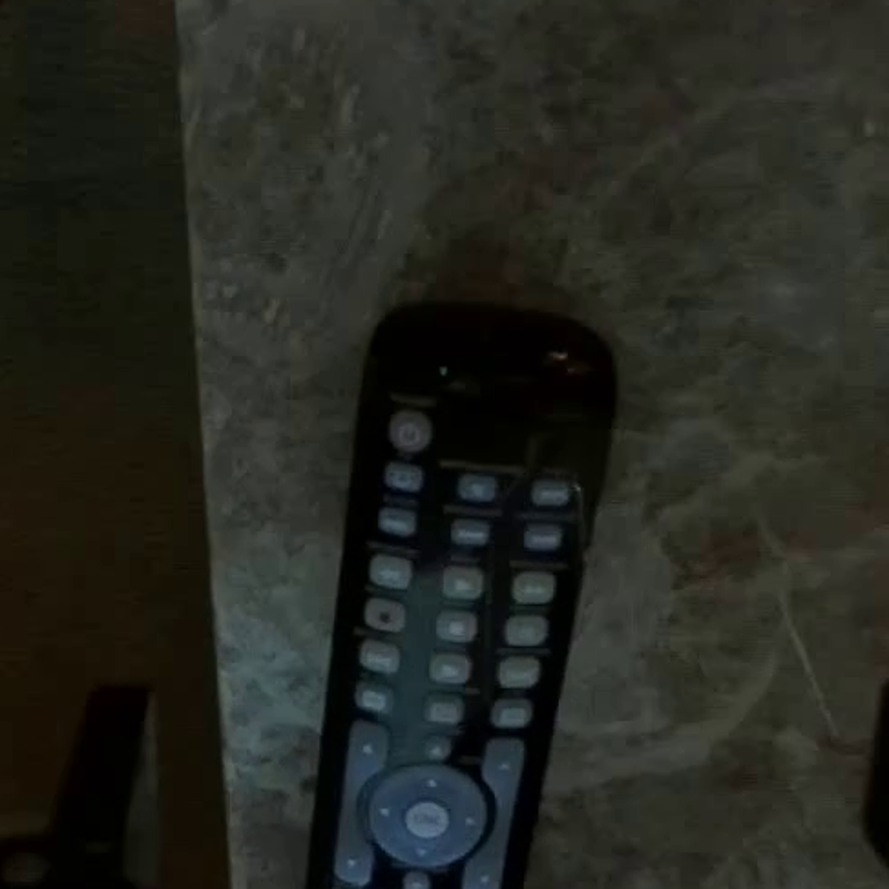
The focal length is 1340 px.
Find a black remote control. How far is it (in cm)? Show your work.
Pixel: (491, 378)
Opposite edges: (334, 650), (560, 684)
Apparent span = sqrt((560 - 334)^2 + (684 - 650)^2) = 229 px
Actual span: about 4.6 cm
Distance from the camera = focal length * actual span / apparent span = 1340 * 4.6 / 229 = 26.9 cm
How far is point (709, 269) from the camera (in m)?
0.26
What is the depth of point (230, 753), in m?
0.32
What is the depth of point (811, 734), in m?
0.30
